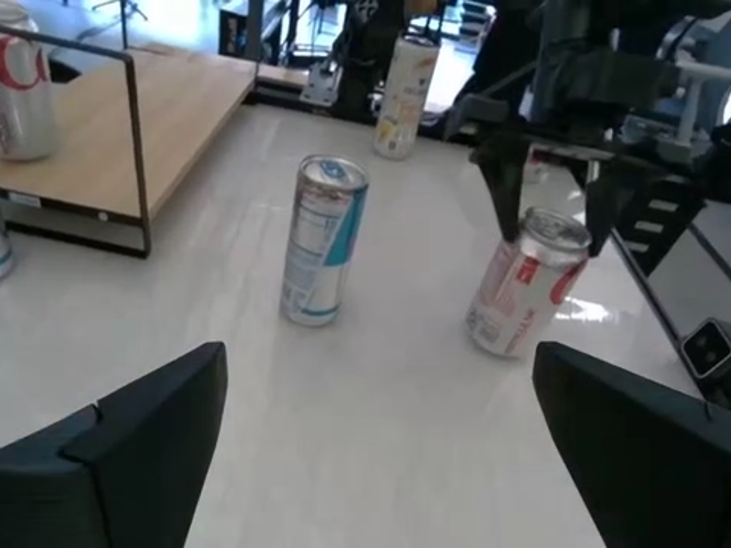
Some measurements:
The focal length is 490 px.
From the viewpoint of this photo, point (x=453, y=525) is 33cm away.
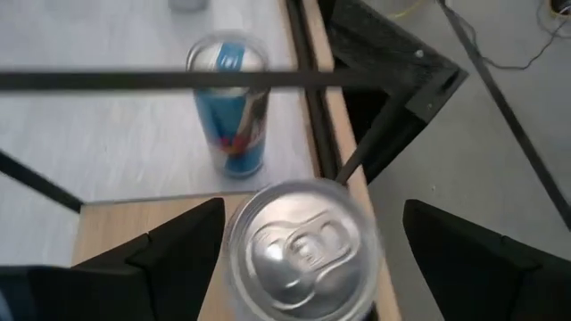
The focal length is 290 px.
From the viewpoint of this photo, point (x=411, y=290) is 108cm away.
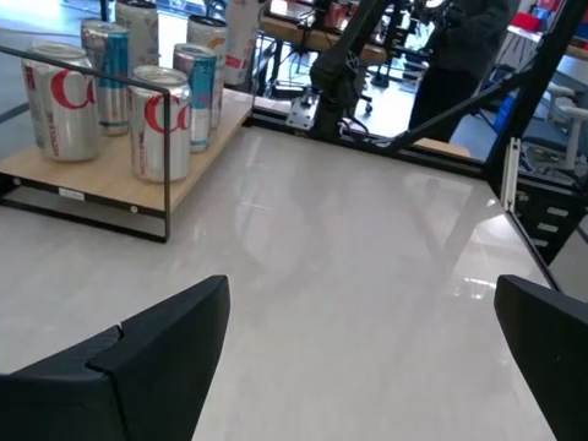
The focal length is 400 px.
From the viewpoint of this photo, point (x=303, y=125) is 84cm away.
